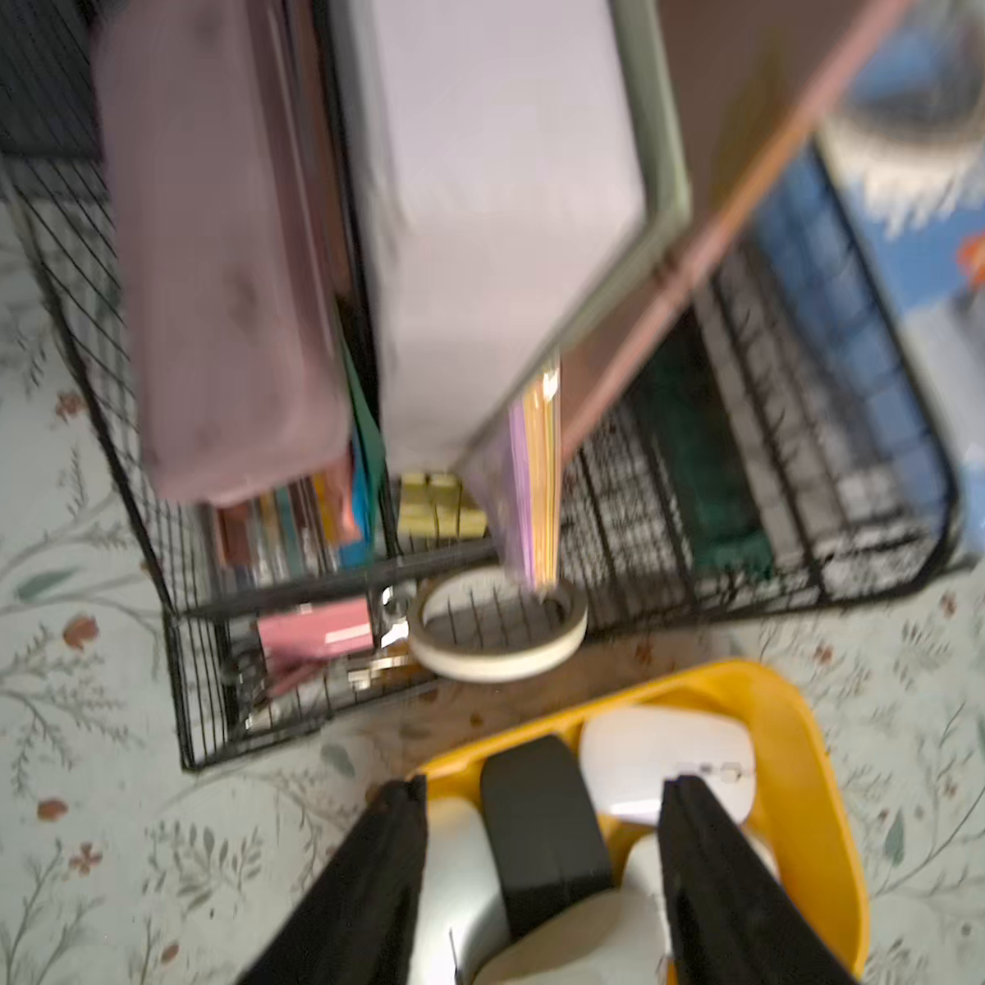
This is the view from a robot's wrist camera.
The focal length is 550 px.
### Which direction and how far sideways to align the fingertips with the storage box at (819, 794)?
15.3 cm to the right.

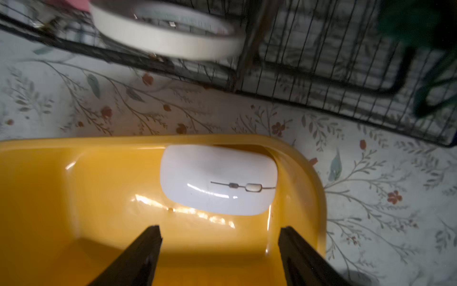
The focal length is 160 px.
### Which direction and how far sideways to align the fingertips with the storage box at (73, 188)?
15.9 cm to the left.

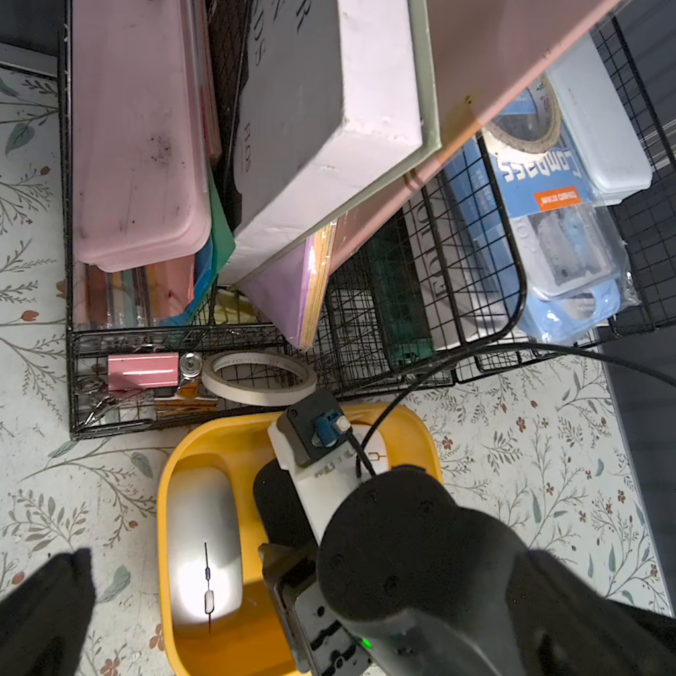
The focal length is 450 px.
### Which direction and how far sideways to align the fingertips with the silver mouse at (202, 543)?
6.5 cm to the left.

